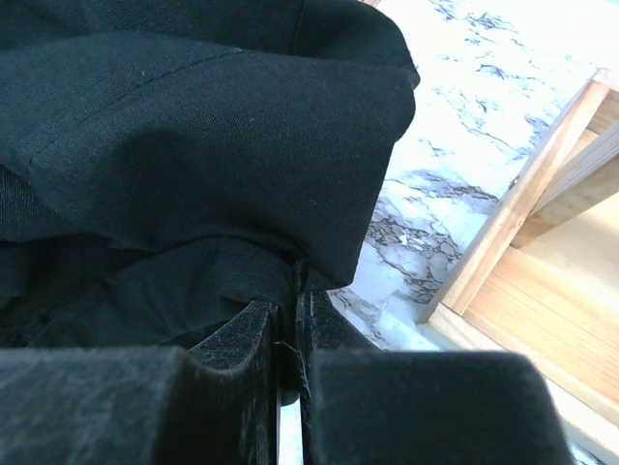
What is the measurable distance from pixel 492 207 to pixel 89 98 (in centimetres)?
29.5

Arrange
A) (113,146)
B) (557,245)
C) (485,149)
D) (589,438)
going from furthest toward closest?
(485,149) > (557,245) > (589,438) > (113,146)

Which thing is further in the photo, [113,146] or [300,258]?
[300,258]

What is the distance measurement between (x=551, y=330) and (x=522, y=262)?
2.12 inches

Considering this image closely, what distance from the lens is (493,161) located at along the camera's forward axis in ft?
1.067

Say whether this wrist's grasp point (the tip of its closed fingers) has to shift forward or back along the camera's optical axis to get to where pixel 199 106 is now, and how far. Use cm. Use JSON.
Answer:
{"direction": "back", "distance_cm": 2.9}

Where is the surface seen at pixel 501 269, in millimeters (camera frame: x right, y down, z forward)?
(148, 28, 295)

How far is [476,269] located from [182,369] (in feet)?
0.819

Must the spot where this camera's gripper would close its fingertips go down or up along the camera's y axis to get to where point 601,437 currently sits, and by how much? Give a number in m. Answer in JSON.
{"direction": "down", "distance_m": 0.099}

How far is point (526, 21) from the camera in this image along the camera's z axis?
360 millimetres

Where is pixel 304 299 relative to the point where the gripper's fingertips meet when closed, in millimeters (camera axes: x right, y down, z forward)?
(5, 1, -36)

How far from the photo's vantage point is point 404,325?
0.975 ft

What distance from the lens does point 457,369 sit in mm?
33

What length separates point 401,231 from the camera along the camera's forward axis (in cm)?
31.7

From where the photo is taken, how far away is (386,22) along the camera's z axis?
0.558ft

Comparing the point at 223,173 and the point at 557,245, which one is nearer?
the point at 223,173

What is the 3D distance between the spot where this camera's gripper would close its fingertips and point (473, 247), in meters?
0.177

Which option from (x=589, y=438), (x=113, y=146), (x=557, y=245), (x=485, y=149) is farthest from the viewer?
(x=485, y=149)

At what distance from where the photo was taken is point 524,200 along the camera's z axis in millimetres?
259

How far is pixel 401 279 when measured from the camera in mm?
307

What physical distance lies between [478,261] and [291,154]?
0.587 ft

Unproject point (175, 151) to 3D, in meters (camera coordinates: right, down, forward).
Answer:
(-0.045, -0.027, 0.126)

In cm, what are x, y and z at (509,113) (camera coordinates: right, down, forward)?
(17.6, -10.7, 33.6)

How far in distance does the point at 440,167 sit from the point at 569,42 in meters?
0.176

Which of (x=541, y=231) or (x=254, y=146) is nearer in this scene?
(x=254, y=146)

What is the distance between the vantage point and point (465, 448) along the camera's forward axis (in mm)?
29

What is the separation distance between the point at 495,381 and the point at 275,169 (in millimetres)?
105
